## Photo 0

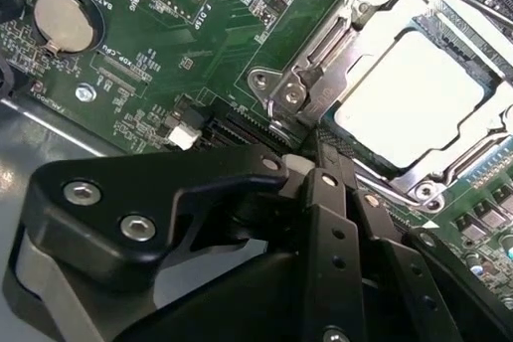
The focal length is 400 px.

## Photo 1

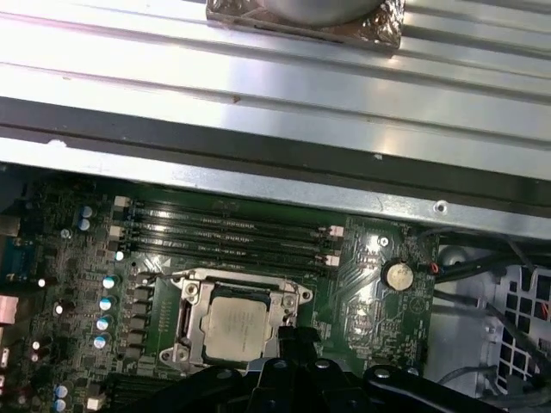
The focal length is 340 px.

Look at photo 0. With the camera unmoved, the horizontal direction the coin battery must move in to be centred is right.
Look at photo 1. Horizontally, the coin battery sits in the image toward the right.
